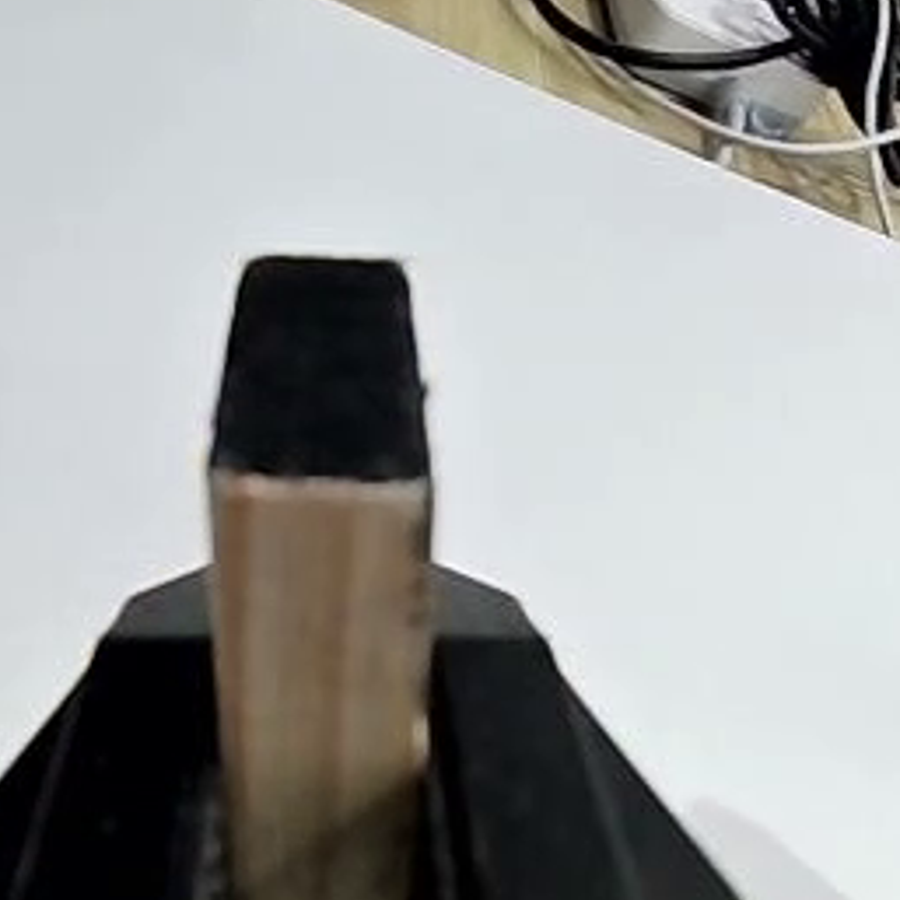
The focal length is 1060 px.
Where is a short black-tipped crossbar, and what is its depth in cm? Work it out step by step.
Position in the image: (323, 604)
Opposite edges: (229, 815), (414, 815)
Size in the image = 414 - 229 = 185 px
Physical size: about 1.1 cm
Depth = focal length * physical size / size in the image = 1060 * 1.1 / 185 = 6.3 cm
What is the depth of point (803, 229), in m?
0.40
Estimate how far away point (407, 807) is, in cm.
6.4
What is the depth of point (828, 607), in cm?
28.1
